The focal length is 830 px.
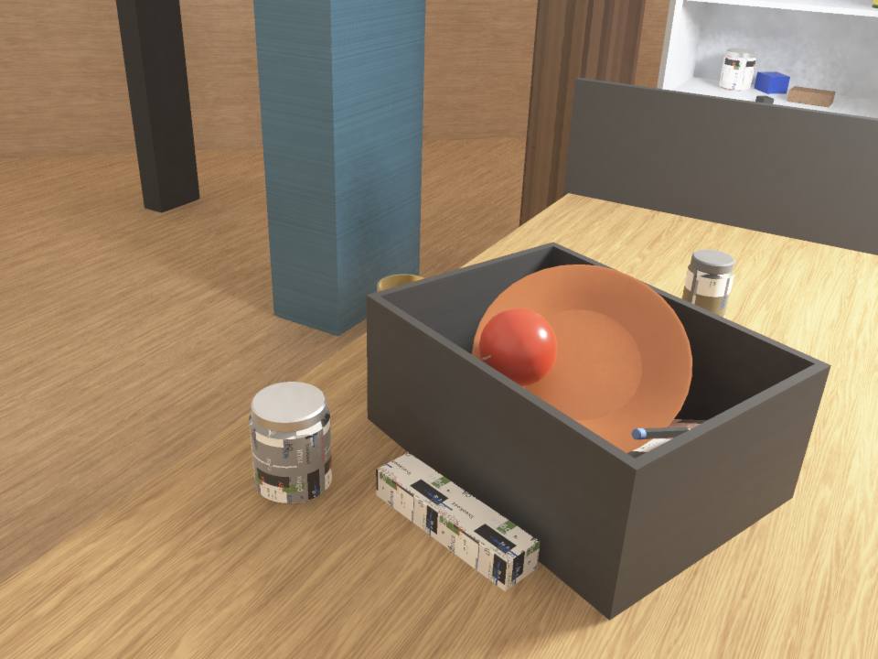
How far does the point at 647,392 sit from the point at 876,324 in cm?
63.9

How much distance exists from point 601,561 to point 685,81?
1.90 meters

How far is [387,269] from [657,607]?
1960mm

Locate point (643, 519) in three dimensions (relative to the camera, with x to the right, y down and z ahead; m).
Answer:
(0.177, 0.164, 0.722)

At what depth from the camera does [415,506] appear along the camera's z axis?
85.4 cm

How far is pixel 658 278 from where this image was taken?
1.45 m

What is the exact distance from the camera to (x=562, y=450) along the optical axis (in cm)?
74.9

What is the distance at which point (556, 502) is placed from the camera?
77.6 cm

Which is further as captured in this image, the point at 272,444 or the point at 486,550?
the point at 272,444

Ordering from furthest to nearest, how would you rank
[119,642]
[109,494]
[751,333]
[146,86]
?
[146,86]
[109,494]
[751,333]
[119,642]

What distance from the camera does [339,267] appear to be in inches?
94.80

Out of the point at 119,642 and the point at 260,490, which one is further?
the point at 260,490

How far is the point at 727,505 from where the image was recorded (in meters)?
0.82

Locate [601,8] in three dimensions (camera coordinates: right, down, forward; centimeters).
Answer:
(45.8, -90.3, 234.8)

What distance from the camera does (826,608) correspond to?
2.563ft

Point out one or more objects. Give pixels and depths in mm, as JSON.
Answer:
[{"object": "plate", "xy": [605, 349], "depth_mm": 922}, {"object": "box", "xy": [458, 521], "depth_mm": 818}]

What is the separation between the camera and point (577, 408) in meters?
0.89

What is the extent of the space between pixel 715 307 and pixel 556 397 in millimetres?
371
